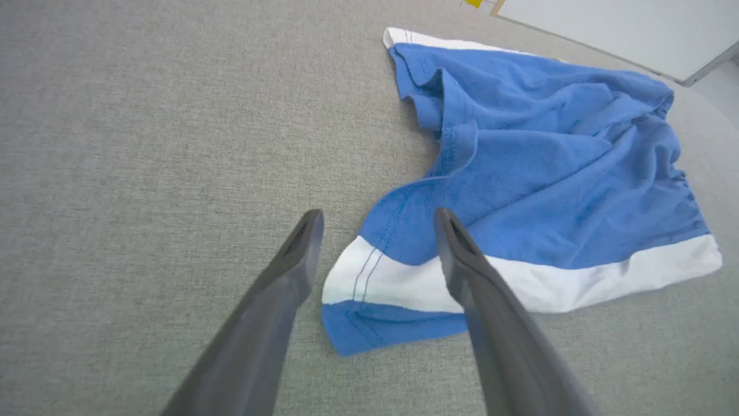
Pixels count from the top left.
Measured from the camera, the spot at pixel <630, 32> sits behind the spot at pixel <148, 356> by 35.5 in.
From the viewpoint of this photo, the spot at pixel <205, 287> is 5.0 in away.
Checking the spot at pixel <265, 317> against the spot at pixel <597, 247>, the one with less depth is the spot at pixel <265, 317>.
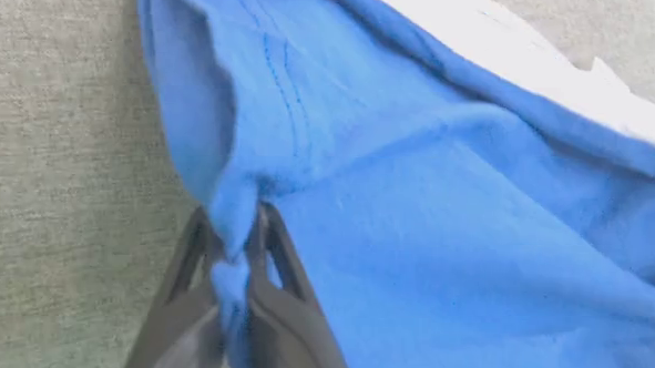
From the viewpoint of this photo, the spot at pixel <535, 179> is 9.0 in away.
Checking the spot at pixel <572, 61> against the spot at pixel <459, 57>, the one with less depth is the spot at pixel <459, 57>.
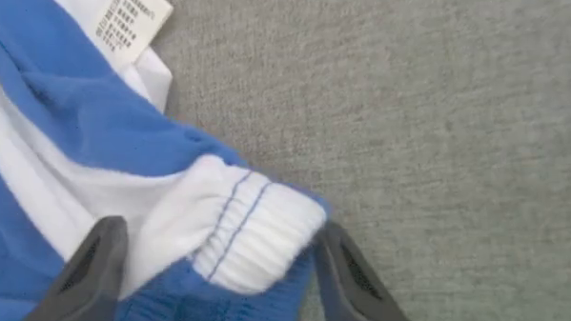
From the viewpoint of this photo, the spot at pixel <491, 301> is 3.9 in away.
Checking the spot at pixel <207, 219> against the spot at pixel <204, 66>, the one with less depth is the spot at pixel <207, 219>.
